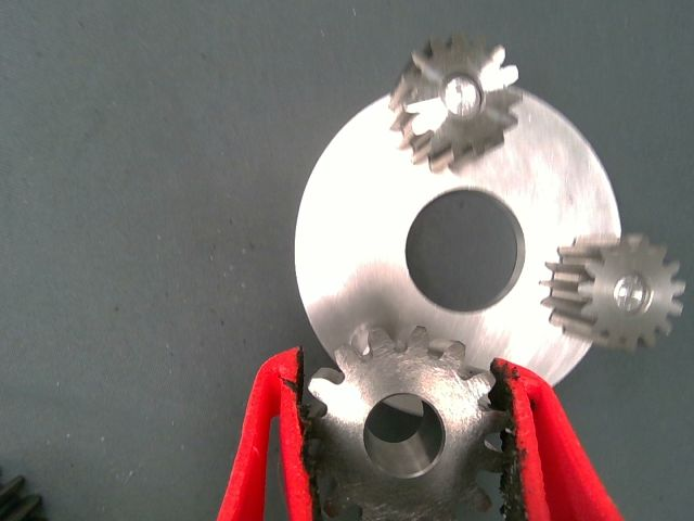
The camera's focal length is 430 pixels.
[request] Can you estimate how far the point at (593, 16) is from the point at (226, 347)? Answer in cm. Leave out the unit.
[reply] 21.5
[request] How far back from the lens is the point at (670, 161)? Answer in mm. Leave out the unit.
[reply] 193
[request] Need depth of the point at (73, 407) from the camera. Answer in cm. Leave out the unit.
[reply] 16.7
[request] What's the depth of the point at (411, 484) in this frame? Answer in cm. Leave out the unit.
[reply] 7.9
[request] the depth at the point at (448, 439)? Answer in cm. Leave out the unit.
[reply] 8.0
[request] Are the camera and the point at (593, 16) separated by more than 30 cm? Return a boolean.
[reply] false
